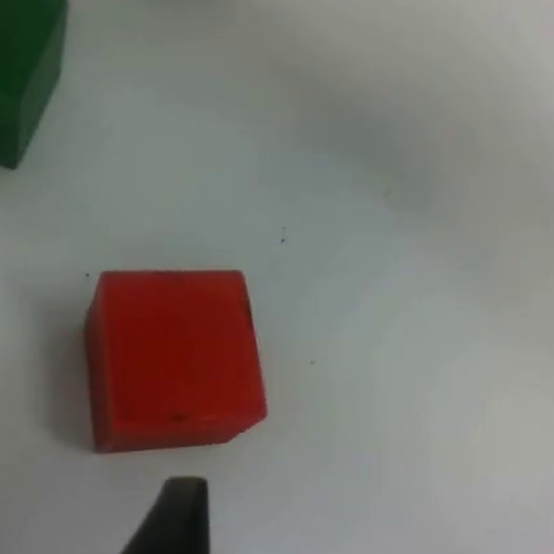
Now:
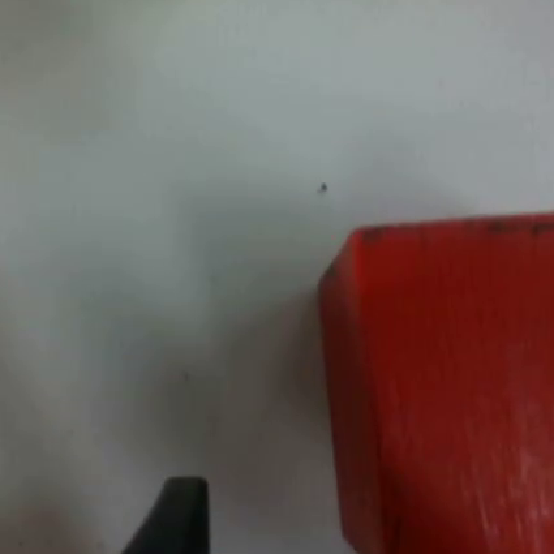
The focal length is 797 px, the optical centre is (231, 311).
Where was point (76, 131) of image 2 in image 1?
out of view
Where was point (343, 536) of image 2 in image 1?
[93, 452]
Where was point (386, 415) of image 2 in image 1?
[114, 348]
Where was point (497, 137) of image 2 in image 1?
[175, 256]
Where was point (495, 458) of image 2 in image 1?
[160, 366]
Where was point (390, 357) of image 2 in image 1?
[117, 324]
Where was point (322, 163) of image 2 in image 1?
[87, 261]
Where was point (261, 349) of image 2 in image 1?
[51, 355]
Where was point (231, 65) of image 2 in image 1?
[39, 209]
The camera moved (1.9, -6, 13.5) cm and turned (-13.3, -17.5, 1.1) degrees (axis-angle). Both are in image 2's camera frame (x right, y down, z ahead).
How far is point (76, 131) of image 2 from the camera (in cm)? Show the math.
Match in image 1: out of view, so can't triangulate
Depth ≈ 16.3 cm
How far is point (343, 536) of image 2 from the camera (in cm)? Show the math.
Match in image 1: (93, 452)
Lens distortion: small
Without the rotation = (93, 452) rotated by (13.3, 17.5, -1.1) degrees = (341, 264)
Disparity in y = 264 - 536 = -272 px
Pixels from centre = 264 - 311 = -47 px
Depth = (focal length · move down - pixels from centre · move ahead) / disparity = (797 · (-6) - (-47) · 13.5) / (-272) = (-4782 - (-634.5)) / (-272) = -4147.5 / (-272) = 15.2 cm
